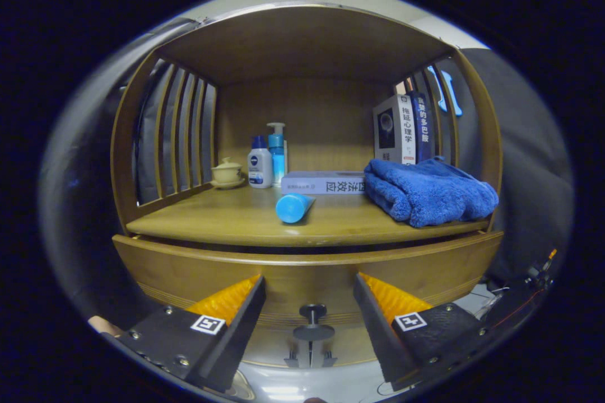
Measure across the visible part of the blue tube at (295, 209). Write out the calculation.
Physical span: about 3.5 cm
Opposite edges: (275, 204), (307, 212)
Span in the image = sqrt((307 - 275)^2 + (212 - 204)^2) = 33 px
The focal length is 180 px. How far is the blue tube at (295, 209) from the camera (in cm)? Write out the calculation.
Distance from the camera = focal length * physical span / span in the image = 180 * 3.5 / 33 = 19.1 cm
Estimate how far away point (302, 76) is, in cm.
39.2
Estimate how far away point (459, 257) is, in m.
0.145
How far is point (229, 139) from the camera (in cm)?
45.3
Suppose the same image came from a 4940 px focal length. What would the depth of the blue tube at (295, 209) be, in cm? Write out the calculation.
Distance from the camera = focal length * physical span / span in the image = 4940 * 3.5 / 33 = 523.9 cm
